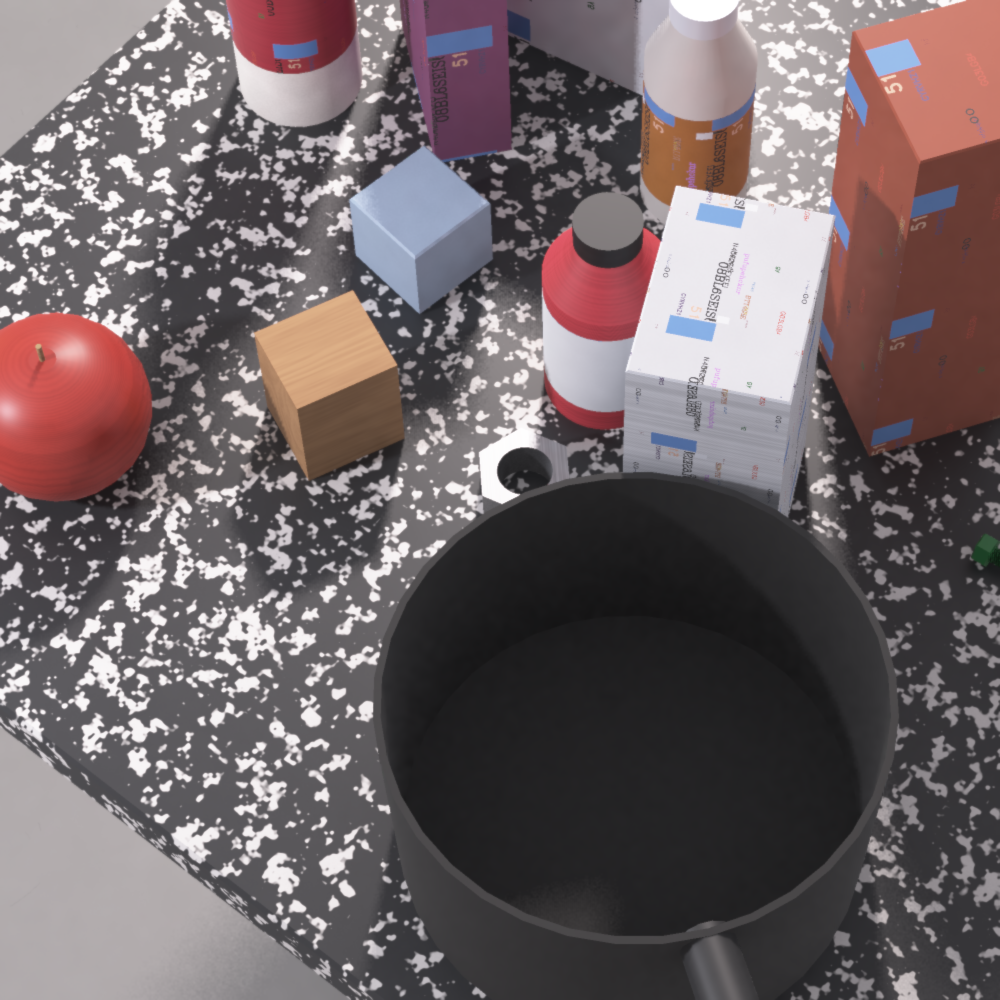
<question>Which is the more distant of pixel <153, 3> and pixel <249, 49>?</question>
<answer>Pixel <153, 3>.</answer>
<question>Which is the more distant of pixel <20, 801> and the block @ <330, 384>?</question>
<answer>Pixel <20, 801>.</answer>
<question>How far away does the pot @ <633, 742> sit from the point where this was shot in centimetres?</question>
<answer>~118 centimeters.</answer>
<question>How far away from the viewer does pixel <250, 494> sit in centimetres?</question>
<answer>~125 centimeters.</answer>
